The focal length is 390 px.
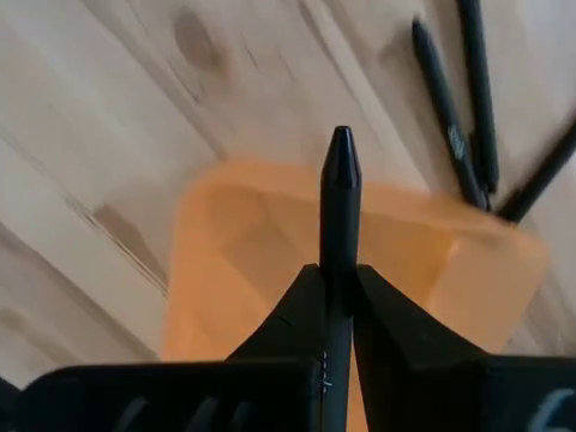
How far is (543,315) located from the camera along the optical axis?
11.58 inches

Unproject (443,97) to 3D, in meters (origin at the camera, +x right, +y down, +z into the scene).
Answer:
(0.089, -0.068, 0.220)

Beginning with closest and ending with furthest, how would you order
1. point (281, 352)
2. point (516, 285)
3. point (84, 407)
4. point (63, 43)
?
point (84, 407) < point (281, 352) < point (63, 43) < point (516, 285)

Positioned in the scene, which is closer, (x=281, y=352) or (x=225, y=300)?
(x=281, y=352)

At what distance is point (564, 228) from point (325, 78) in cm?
20.0

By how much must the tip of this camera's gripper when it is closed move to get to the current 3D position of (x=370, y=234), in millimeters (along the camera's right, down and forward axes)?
(40, -7, 145)

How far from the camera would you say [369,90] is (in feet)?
0.72

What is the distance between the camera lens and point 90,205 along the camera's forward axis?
234 mm

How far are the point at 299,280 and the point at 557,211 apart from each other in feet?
0.81

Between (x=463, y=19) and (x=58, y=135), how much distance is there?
0.23 meters

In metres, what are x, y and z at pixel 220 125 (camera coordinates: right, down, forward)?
(-0.038, -0.051, 0.221)

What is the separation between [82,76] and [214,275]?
13.7 centimetres

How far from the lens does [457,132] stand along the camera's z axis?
22.8 cm

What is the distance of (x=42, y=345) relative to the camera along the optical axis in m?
0.27

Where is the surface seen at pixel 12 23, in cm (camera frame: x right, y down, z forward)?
(-13.6, -9.5, 19.5)

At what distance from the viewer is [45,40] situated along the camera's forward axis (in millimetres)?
199

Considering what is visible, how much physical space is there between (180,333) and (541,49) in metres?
0.29

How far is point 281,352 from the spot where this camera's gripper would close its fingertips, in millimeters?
50

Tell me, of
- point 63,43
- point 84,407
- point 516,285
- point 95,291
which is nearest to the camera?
point 84,407

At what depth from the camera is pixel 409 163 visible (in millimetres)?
238

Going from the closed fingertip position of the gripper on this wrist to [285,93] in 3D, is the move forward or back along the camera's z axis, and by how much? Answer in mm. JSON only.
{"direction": "forward", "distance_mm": 108}

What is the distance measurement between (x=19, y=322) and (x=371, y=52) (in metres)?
0.28

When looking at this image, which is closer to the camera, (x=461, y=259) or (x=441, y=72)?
(x=441, y=72)

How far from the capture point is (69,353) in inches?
10.76

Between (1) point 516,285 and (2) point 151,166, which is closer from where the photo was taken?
(2) point 151,166

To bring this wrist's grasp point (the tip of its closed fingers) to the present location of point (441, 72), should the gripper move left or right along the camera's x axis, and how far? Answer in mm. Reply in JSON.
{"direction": "right", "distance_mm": 72}

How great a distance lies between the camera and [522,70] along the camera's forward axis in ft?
0.72
